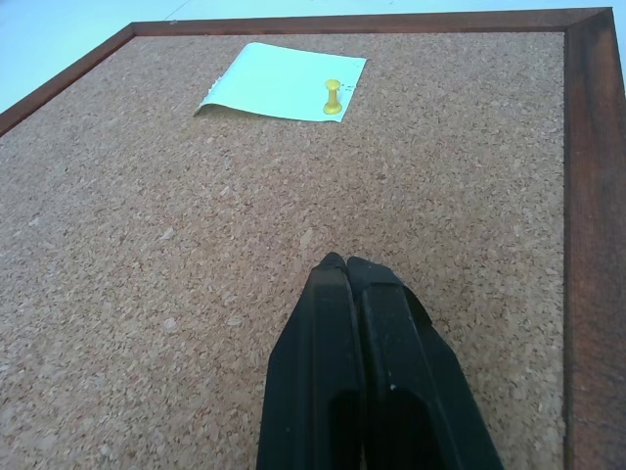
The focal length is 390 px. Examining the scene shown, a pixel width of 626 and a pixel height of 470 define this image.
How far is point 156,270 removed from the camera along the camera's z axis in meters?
0.121

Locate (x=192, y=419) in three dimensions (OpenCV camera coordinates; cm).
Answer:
(-2.8, 4.2, 9.0)

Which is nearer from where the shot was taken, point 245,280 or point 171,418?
point 171,418

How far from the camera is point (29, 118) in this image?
0.207m

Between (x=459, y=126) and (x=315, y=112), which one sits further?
(x=315, y=112)

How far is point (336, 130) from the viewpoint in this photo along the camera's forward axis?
152mm

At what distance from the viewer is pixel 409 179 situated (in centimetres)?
12.8

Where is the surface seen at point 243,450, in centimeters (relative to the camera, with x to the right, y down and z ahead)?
(-1.5, 4.6, 8.4)

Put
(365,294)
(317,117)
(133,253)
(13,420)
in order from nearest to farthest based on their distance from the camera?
(365,294) < (13,420) < (133,253) < (317,117)

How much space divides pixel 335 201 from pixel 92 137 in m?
0.131

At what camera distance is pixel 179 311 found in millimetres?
110

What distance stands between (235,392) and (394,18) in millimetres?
203

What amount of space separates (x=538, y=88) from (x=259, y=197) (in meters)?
0.117

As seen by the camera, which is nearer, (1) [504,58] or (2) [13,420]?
(2) [13,420]

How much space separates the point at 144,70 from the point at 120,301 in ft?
0.541

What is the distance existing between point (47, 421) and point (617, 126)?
190 mm

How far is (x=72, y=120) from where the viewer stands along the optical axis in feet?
0.643

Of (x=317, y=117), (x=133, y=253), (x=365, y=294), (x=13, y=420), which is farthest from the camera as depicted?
(x=317, y=117)

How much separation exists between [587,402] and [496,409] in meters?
0.018

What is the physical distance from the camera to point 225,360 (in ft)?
0.322

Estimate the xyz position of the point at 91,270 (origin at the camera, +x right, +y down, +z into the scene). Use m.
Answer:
(-0.073, 0.010, 0.126)

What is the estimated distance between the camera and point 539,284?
0.097m

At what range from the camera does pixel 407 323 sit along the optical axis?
7.0cm
